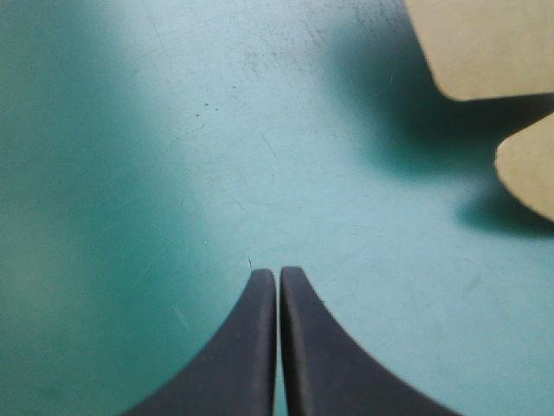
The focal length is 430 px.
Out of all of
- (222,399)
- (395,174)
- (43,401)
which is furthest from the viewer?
(395,174)

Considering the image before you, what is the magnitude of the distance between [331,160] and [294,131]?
0.04m

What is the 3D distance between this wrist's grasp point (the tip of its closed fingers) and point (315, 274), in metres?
0.17

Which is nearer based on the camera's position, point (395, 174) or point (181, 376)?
point (181, 376)

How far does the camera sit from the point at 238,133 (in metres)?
0.34

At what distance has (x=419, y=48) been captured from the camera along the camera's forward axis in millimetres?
387

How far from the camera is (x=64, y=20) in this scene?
0.43m

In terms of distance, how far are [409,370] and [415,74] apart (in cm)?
24.1

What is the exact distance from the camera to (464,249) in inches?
11.30

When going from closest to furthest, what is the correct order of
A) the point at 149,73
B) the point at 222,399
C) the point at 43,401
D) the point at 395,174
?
the point at 222,399, the point at 43,401, the point at 395,174, the point at 149,73

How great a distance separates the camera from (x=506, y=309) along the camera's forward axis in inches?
10.45

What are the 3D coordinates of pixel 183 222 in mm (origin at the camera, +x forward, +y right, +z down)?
(306, -64, 25)

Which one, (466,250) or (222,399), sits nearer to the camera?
(222,399)

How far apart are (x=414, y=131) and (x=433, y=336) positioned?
15.7 centimetres

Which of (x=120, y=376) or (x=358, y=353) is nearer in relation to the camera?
(x=358, y=353)

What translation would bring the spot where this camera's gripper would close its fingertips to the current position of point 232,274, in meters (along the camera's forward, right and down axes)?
(0.165, -0.029, 0.027)

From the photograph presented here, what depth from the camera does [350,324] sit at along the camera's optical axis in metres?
0.27

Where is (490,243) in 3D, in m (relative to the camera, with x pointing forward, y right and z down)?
(0.288, 0.145, 0.038)

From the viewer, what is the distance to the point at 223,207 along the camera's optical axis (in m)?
0.31

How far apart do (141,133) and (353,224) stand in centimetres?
18.4

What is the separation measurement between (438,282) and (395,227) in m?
0.04

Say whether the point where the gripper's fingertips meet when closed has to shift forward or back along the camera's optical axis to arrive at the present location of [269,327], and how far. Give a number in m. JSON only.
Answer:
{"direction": "back", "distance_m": 0.033}

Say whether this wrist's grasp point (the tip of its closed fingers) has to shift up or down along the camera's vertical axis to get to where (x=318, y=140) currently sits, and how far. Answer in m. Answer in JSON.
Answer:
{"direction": "up", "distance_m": 0.068}

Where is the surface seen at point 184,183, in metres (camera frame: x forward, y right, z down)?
(0.323, -0.067, -0.003)

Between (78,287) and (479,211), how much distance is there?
27.7 cm

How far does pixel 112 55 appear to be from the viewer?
398 mm

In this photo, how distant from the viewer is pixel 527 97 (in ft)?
1.16
